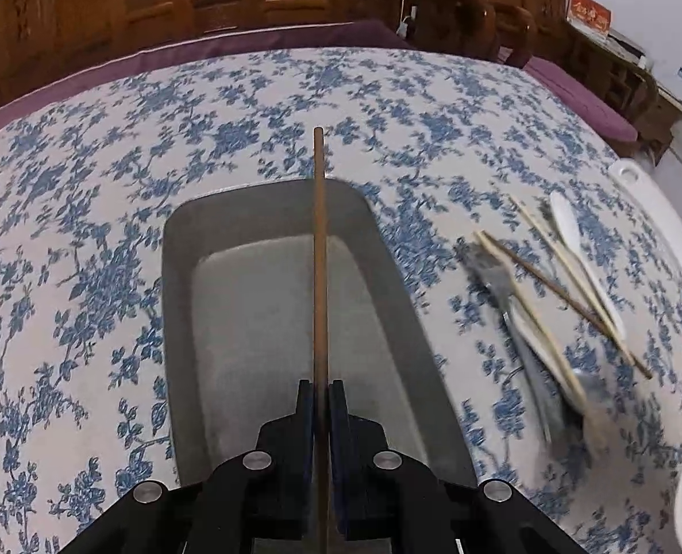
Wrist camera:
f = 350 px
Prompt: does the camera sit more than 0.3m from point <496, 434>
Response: No.

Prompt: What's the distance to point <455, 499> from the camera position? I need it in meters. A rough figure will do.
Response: I'd say 0.07m.

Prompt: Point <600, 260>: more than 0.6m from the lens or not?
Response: No.

